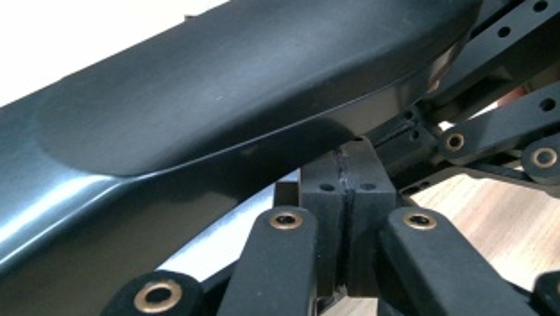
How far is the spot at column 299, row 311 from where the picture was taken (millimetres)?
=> 53
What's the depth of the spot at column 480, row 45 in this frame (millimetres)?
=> 103
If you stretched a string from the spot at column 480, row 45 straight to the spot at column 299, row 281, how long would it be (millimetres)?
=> 84
